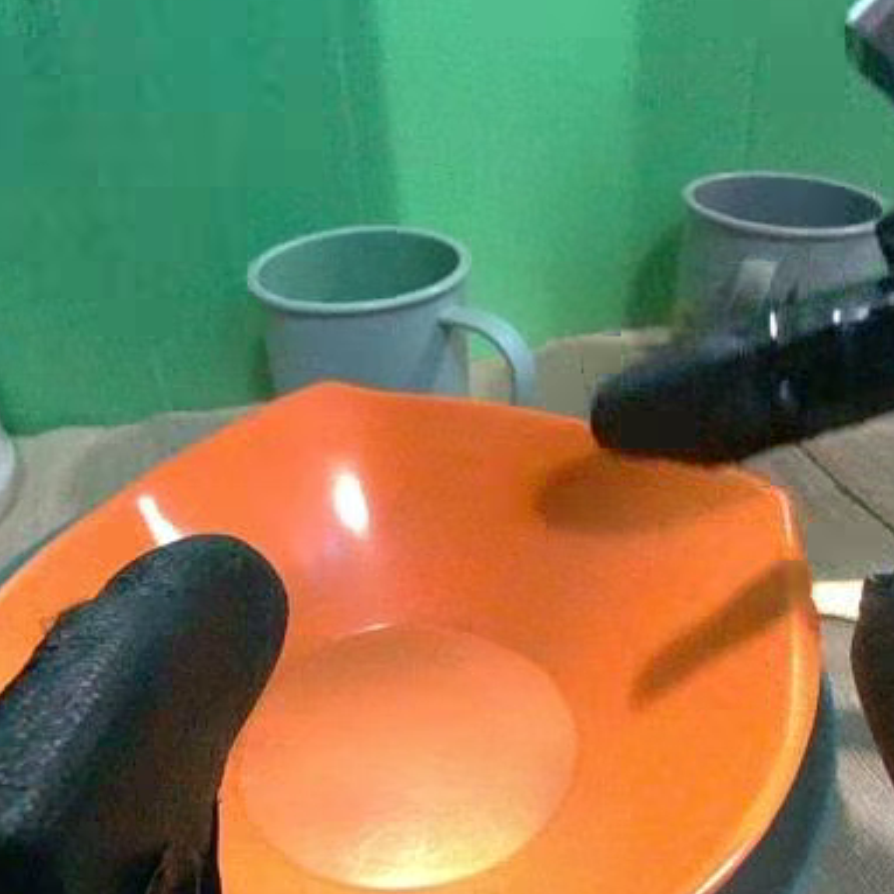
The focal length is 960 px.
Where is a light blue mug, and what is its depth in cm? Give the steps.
Pixel: (365, 306)
Edge pixels: (267, 306), (501, 318)
Size in pixels = √((501 - 267)² + (318 - 306)²) = 234 px
Actual size ≈ 8.2 cm
Distance from the camera = focal length · actual size / size in pixels = 960 · 8.2 / 234 = 33.6 cm
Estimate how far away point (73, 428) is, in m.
0.42
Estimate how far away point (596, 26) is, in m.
0.40
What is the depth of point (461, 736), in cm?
25.5
